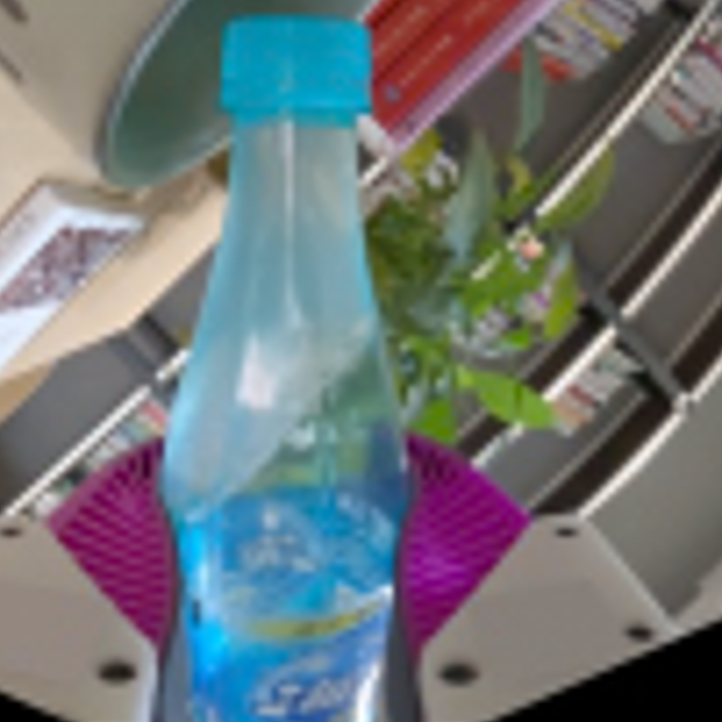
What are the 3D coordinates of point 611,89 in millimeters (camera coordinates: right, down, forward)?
(894, -869, 1889)

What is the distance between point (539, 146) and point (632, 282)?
1.799 ft

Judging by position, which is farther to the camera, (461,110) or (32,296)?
(461,110)

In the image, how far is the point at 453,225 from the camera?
435 mm

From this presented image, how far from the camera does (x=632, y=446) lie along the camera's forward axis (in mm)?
1955

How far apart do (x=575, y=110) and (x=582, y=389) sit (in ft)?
3.023

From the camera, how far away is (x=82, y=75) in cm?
7.9

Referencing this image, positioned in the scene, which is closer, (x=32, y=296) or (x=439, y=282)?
(x=32, y=296)

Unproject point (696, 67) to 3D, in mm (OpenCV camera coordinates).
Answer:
(1159, -868, 1693)

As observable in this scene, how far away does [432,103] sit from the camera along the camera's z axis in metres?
0.282

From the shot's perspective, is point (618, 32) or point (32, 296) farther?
point (618, 32)

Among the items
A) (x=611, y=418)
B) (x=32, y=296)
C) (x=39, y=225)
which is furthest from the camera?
(x=611, y=418)

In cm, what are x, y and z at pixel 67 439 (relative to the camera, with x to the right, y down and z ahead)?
(-105.6, 34.4, 214.1)

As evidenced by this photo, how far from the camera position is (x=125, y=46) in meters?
0.073

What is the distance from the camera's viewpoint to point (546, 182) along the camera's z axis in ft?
6.018

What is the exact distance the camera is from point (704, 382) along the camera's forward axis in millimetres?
1865

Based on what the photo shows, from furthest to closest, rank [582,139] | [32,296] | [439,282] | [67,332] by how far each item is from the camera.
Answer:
[582,139] → [67,332] → [439,282] → [32,296]

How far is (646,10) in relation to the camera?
1663 mm

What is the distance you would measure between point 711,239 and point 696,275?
14.1 centimetres

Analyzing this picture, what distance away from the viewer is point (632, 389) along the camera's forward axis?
212.5cm

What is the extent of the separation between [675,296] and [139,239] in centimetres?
201.3

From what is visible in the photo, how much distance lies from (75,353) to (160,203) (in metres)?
1.772

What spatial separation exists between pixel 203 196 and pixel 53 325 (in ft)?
0.677
